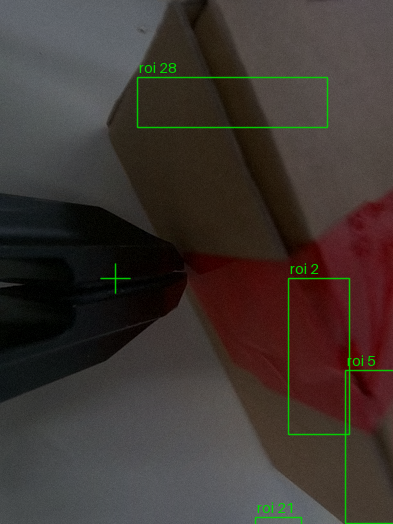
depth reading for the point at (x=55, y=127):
9 cm
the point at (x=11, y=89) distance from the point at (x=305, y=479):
14 cm
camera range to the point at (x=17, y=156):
8 cm
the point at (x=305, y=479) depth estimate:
10 cm
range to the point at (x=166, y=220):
9 cm
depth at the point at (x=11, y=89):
8 cm
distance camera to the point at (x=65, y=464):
9 cm
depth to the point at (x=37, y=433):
8 cm
